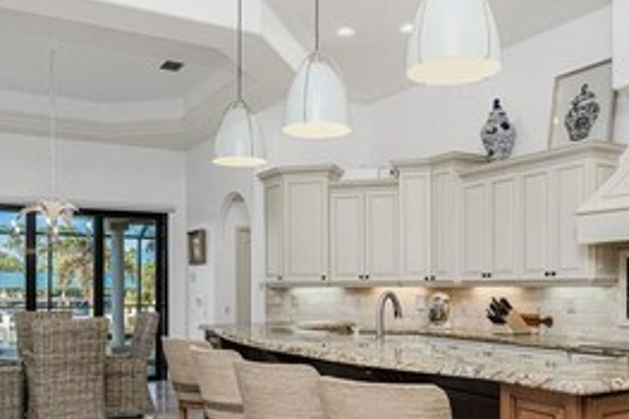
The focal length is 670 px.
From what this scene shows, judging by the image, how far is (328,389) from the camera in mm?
2202

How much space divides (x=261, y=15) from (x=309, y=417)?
340 centimetres

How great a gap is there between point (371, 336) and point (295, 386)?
4.73 ft

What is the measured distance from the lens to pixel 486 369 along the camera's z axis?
77.5 inches

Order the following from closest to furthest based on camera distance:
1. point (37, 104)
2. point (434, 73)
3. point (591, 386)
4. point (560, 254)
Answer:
point (591, 386) → point (434, 73) → point (560, 254) → point (37, 104)

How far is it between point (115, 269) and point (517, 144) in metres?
5.40

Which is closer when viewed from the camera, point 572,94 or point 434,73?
point 434,73

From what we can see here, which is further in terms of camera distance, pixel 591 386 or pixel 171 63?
pixel 171 63

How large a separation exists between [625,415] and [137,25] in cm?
411

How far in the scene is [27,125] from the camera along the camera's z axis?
7992 mm

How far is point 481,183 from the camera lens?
5854mm

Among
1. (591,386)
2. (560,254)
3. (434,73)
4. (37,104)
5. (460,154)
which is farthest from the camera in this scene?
(37,104)

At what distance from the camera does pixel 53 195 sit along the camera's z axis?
8.37 m

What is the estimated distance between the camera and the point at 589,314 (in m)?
5.16

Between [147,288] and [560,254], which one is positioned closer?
[560,254]

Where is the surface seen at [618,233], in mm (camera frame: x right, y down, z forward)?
(1999, 178, 4419)

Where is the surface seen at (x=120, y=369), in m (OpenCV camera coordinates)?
(-1.79, 1.50, 6.09)

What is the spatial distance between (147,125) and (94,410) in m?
3.78

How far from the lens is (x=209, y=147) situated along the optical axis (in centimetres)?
851

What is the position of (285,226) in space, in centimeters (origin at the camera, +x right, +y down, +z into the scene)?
(-29, 21, 689)

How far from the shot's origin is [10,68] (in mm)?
6985

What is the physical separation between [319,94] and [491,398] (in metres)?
1.73

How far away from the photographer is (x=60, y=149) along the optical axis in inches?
335
